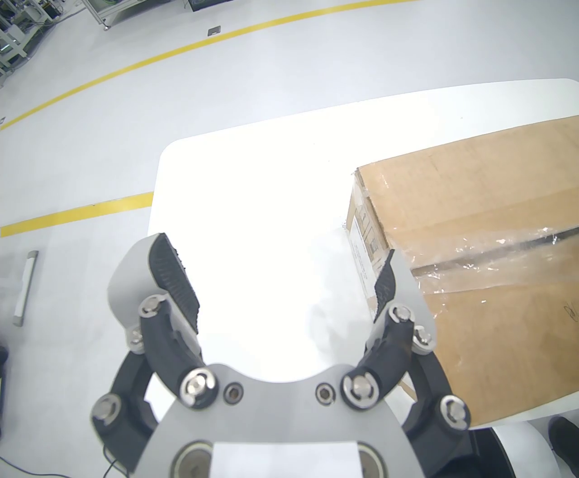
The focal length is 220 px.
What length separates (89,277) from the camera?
1.20 m

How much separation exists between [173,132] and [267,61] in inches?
34.57

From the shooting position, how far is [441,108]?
1.379 ft

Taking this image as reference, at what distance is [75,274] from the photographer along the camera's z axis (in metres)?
1.23

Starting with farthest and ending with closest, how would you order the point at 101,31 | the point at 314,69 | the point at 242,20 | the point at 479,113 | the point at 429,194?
the point at 101,31 → the point at 242,20 → the point at 314,69 → the point at 479,113 → the point at 429,194

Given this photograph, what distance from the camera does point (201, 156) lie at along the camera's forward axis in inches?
19.74

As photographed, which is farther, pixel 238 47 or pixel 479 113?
pixel 238 47

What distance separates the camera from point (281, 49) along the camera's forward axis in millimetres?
1586

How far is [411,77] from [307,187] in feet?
4.96

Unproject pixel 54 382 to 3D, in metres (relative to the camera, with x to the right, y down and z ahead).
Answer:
(-1.211, 0.744, 1.030)

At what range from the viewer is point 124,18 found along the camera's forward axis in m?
2.30

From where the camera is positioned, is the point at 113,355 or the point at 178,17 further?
the point at 178,17

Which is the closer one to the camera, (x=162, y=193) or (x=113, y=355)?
(x=162, y=193)

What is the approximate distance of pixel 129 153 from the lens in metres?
1.49

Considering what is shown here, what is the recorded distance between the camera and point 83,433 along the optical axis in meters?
0.92

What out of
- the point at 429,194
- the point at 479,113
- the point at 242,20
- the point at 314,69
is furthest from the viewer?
the point at 242,20

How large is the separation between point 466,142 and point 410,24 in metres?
2.15

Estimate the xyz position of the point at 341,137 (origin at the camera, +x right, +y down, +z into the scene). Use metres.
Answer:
(0.125, -0.219, 0.444)

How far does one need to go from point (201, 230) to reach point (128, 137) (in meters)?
1.65

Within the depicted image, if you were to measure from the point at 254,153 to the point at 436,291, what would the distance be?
1.393ft

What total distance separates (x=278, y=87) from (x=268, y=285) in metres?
1.57

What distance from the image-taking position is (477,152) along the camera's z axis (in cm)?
21.1

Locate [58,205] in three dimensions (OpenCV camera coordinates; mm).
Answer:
(-1594, -264, 1443)
